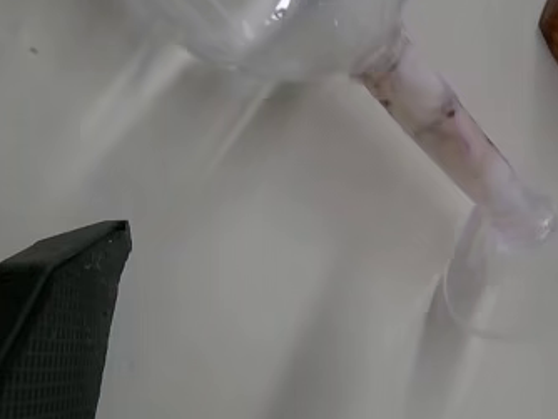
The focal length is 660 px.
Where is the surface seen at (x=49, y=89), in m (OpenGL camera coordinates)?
(-0.054, 0.028, -0.155)

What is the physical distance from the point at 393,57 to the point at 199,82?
2.04 inches

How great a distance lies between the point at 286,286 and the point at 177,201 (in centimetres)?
4.0

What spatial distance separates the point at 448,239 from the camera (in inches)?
8.90

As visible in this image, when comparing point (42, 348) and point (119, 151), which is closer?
point (42, 348)

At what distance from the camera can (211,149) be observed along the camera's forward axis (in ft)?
0.58

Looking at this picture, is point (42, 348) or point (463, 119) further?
point (463, 119)

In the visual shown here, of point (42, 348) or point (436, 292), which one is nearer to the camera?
point (42, 348)

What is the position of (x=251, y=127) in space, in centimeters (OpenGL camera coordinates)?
(-0.8, 2.3, -18.5)

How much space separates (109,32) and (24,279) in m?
0.11

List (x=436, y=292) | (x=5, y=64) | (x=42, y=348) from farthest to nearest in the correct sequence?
(x=436, y=292)
(x=5, y=64)
(x=42, y=348)

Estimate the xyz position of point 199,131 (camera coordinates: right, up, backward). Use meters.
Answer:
(-0.021, 0.021, -0.176)

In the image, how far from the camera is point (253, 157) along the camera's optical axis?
0.18m

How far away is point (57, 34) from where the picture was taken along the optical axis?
15.7 centimetres

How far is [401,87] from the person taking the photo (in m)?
0.17

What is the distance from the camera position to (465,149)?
188 mm

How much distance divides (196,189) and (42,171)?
39 millimetres

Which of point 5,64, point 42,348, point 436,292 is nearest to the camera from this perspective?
point 42,348

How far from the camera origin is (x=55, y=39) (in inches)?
6.17

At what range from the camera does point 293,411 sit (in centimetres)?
18.4

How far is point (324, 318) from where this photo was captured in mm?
194

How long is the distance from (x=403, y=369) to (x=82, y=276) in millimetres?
148
